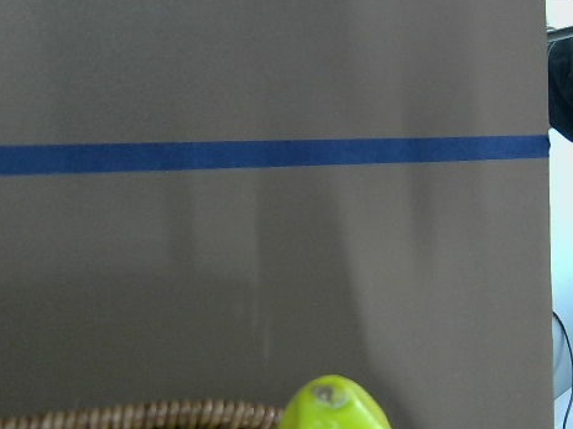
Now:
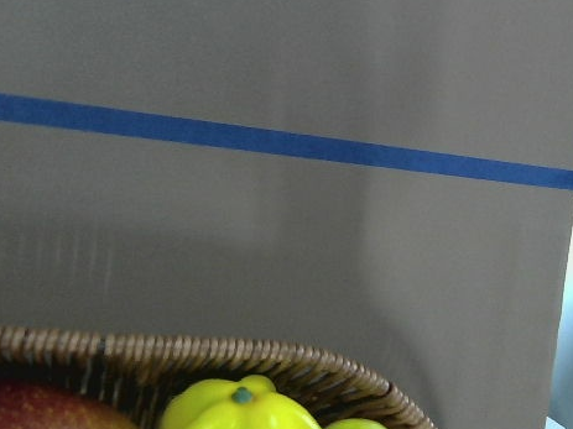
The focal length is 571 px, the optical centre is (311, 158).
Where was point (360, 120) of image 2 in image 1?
[268, 116]
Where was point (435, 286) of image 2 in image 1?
[391, 295]
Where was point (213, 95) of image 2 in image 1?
[80, 114]
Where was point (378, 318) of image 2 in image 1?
[327, 343]
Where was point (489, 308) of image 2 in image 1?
[462, 311]
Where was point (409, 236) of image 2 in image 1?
[350, 242]
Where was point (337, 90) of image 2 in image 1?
[233, 86]
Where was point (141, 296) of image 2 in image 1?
[30, 362]
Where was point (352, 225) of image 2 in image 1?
[277, 240]
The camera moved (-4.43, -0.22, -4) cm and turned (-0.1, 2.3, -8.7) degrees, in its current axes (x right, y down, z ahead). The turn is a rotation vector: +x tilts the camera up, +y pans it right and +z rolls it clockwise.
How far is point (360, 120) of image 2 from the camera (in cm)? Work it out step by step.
In image 1: (268, 116)
Lens distortion: small
Without the rotation = (268, 116) rotated by (0.1, -2.3, 8.7) degrees = (252, 107)
Disparity in x = 252 − 360 = -108 px
Pixels from centre = 252 − 311 = -59 px
Depth = (focal length × move right − pixels from centre × move ahead) / disparity = (571 × (-4.43) − (-59) × (-4)) / (-108) = (-2529.53 − 236) / (-108) = -2765.53 / (-108) = 25.6 cm
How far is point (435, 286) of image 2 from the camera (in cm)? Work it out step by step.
In image 1: (391, 295)
Lens distortion: small
Without the rotation = (391, 295) rotated by (0.1, -2.3, 8.7) degrees = (346, 302)
Disparity in x = 346 − 435 = -89 px
Pixels from centre = 346 − 311 = 35 px
Depth = (focal length × move right − pixels from centre × move ahead) / disparity = (571 × (-4.43) − 35 × (-4)) / (-89) = (-2529.53 − (-140)) / (-89) = -2389.53 / (-89) = 26.8 cm
